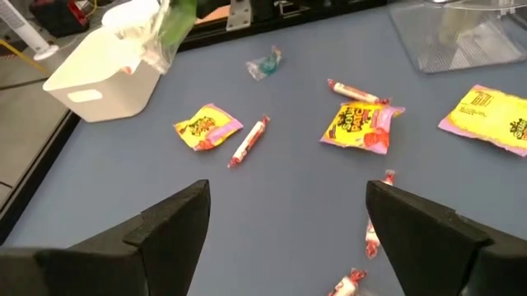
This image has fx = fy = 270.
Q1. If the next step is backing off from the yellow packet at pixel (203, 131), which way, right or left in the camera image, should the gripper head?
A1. Right

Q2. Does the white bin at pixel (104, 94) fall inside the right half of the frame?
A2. No

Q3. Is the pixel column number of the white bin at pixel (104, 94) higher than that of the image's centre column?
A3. No

